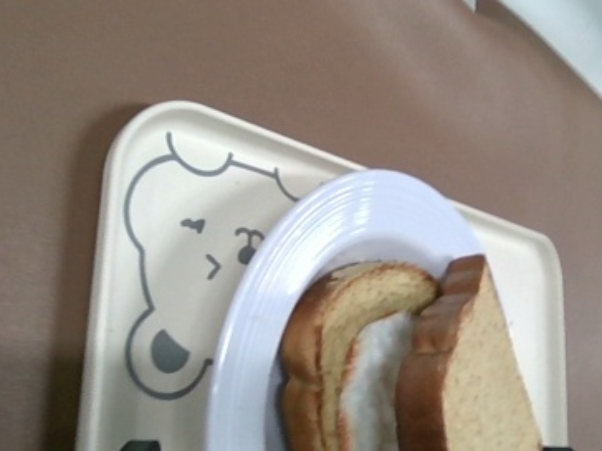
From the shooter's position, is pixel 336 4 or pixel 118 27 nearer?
pixel 118 27

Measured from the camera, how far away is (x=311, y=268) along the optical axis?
0.867 ft

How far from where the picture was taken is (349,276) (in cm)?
28.2

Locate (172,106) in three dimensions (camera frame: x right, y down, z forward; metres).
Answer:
(-0.047, -0.044, 0.249)

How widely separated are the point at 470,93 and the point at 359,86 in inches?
4.78

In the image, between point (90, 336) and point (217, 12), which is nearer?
point (90, 336)

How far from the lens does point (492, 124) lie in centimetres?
45.6

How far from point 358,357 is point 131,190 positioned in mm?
112

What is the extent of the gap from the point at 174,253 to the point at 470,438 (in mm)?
134

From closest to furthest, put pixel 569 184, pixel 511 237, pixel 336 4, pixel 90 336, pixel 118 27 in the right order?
1. pixel 90 336
2. pixel 118 27
3. pixel 336 4
4. pixel 511 237
5. pixel 569 184

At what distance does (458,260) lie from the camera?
1.086 ft

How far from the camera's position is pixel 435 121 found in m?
0.404

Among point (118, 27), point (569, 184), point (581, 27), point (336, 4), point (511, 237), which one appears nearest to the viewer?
point (118, 27)

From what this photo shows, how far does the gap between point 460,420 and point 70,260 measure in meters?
0.150

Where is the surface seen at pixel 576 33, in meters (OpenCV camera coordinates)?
(0.283, -0.199, 0.631)

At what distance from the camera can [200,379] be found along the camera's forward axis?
0.850ft

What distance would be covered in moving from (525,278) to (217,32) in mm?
296

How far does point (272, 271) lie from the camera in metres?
0.243

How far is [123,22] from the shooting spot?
0.256 metres

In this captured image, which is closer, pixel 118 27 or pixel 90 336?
pixel 90 336

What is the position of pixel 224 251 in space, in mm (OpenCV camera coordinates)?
(-31, 11, 274)

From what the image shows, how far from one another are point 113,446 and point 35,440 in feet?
0.086

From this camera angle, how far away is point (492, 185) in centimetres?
44.8
